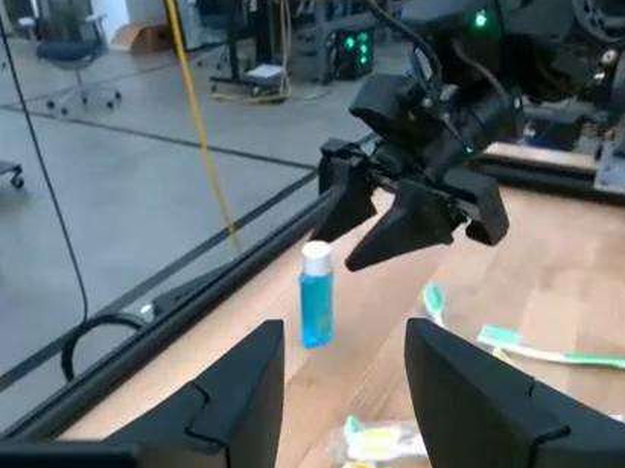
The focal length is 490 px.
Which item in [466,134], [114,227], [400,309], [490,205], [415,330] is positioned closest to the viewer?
[415,330]

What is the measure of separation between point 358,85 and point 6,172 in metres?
3.243

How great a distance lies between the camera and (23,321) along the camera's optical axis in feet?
5.989

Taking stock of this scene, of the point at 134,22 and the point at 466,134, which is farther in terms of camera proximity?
the point at 134,22

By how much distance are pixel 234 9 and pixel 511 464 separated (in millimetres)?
5384

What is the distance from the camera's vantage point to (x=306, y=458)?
0.325 m

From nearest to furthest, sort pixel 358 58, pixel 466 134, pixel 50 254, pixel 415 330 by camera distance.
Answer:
pixel 415 330 < pixel 466 134 < pixel 50 254 < pixel 358 58

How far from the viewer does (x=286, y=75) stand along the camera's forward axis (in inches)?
190.06

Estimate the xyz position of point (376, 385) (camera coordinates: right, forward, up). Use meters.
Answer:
(0.050, 0.381, -0.118)

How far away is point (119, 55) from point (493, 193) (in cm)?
672.0

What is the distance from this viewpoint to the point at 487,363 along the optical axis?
8.1cm

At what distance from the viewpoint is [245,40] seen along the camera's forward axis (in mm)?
5218

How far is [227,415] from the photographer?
63 mm

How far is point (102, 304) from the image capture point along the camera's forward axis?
1903 mm

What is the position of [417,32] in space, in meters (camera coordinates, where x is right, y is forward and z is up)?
(0.075, 0.358, 0.144)

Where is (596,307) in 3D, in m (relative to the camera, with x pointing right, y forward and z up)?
(0.263, 0.460, -0.069)

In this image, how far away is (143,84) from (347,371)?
539.8cm

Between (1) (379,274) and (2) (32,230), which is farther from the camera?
(2) (32,230)

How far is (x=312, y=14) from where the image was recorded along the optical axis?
5178 mm

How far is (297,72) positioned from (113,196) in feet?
9.920

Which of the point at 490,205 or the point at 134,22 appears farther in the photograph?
the point at 134,22

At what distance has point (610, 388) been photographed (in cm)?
37.4

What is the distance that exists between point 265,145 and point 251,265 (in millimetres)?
3074
